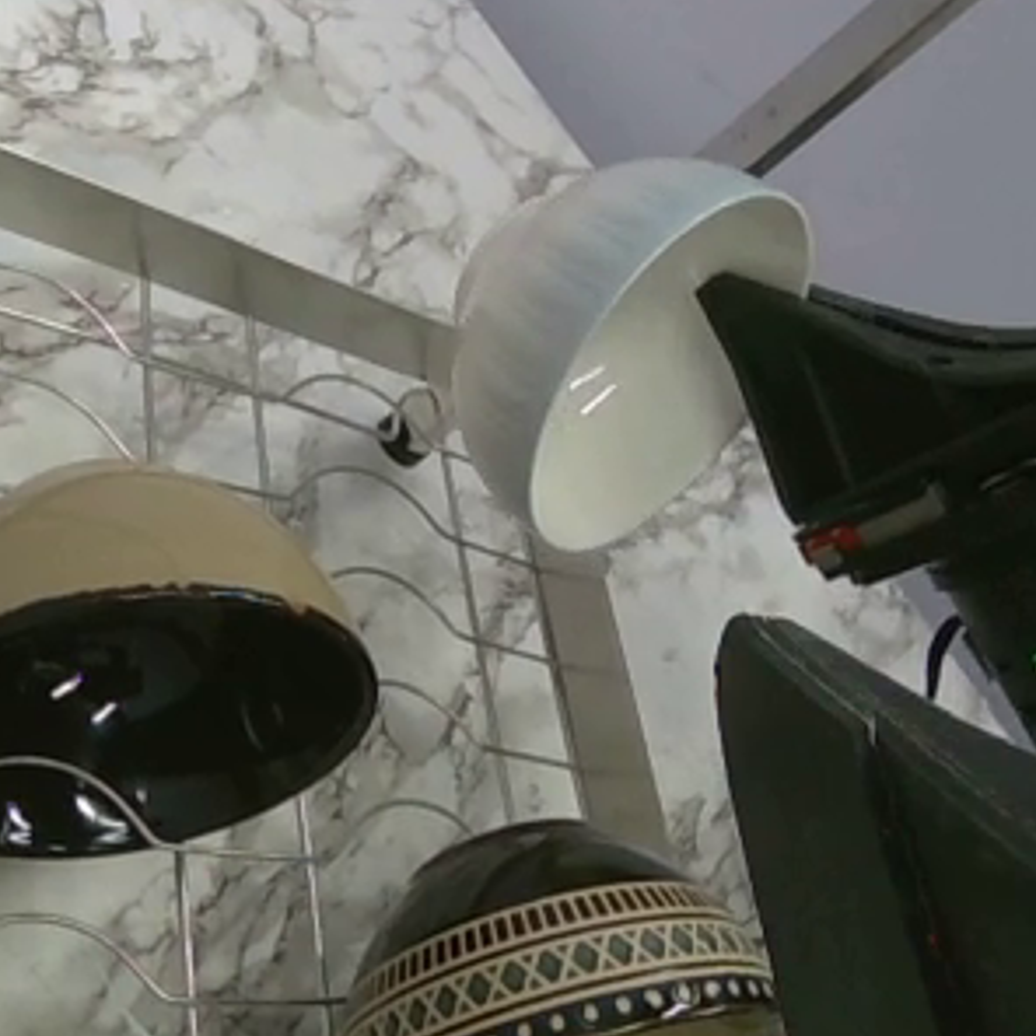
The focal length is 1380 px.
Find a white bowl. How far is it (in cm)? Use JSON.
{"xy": [600, 404], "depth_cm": 44.0}
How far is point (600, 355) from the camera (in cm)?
43.4
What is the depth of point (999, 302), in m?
0.766
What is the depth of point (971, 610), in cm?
39.0
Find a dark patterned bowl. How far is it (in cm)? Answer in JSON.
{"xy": [554, 981], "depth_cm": 29.8}
